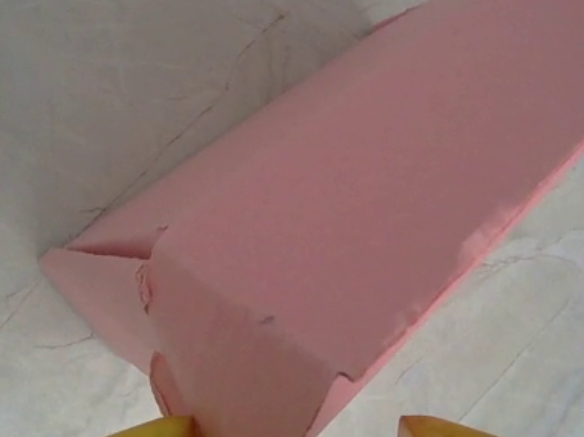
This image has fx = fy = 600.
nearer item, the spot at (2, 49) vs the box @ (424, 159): The box @ (424, 159).
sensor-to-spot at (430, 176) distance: 8.8 cm.
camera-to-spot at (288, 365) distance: 7.2 cm.
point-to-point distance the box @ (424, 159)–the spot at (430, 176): 0.4 cm.
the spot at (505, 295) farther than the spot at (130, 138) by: 8.7 cm.
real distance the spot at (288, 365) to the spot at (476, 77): 6.0 cm.
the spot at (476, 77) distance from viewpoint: 10.2 cm.
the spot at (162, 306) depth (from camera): 8.8 cm.
